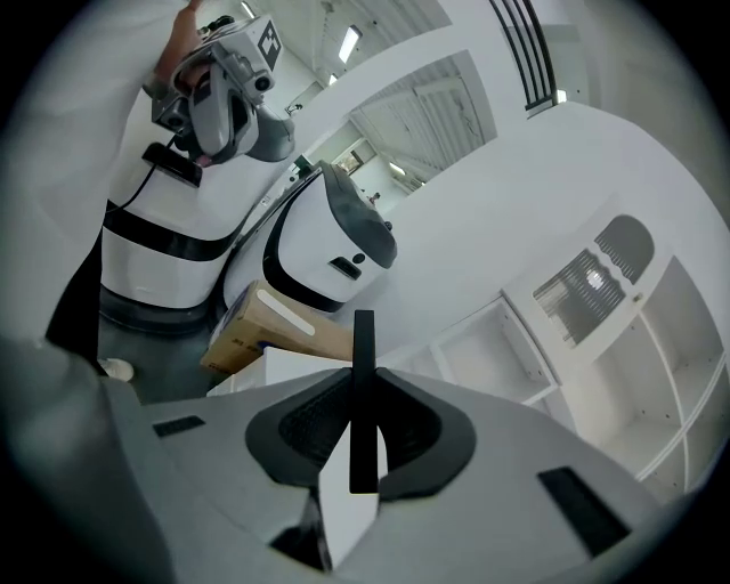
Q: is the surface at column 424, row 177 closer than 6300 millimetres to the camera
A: Yes.
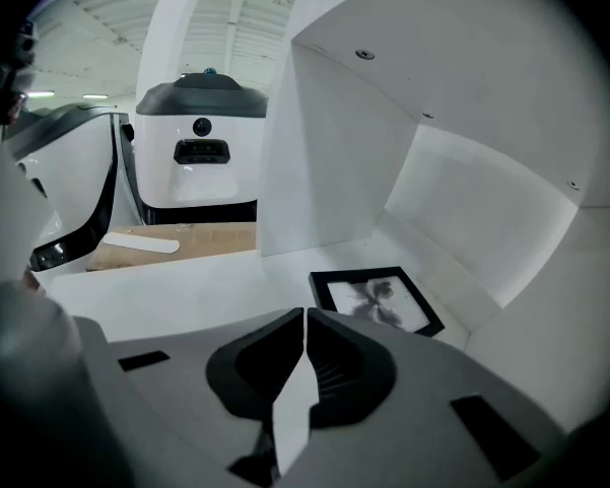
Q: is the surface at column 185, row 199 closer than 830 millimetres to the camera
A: Yes.
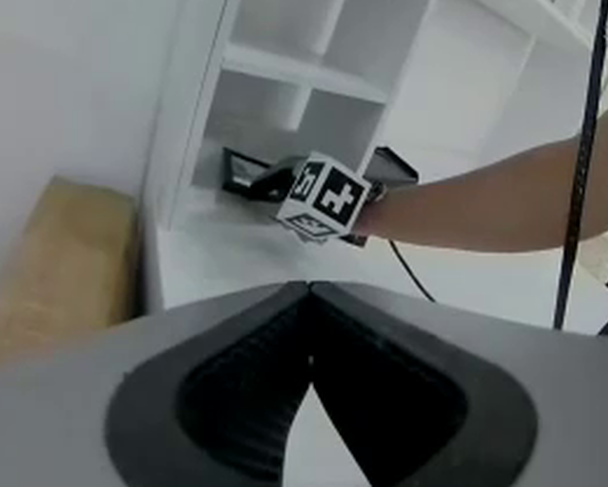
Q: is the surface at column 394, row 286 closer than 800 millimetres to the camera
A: Yes.
